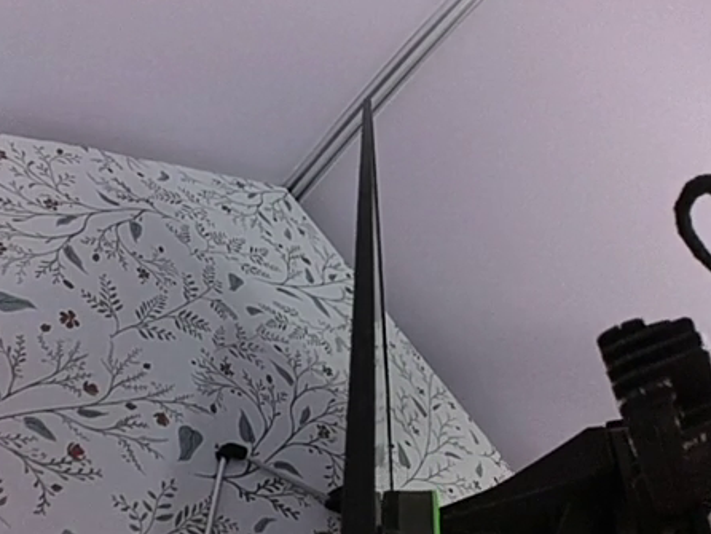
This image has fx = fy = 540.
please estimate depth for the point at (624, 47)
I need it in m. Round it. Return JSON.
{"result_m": 0.67}
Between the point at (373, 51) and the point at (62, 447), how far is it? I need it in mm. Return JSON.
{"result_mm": 681}
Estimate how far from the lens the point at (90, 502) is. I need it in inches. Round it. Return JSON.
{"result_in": 11}
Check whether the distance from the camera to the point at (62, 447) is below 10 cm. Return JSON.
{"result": false}
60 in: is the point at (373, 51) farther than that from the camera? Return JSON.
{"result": false}
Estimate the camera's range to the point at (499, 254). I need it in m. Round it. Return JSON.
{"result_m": 0.76}
